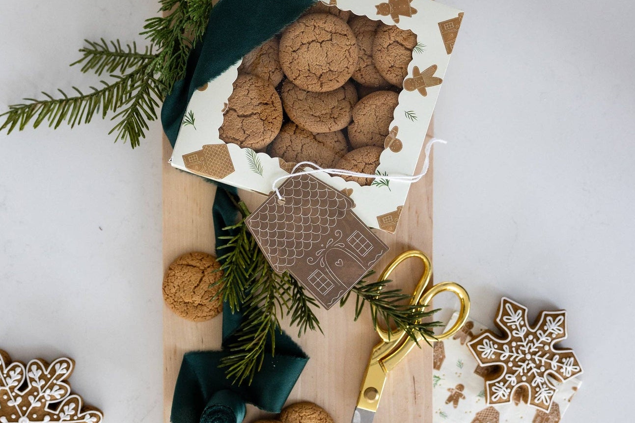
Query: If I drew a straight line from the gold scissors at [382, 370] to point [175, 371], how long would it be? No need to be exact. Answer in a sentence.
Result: They're about 0.17 m apart.
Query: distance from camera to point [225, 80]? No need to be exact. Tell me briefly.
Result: 0.63 m from the camera.
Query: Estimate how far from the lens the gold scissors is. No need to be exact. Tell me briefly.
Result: Maybe 0.70 m.
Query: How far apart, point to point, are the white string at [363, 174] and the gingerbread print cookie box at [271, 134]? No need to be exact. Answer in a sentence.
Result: That's roughly 0.07 m.
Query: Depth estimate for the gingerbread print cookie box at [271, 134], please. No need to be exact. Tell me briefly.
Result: 0.63 m from the camera.
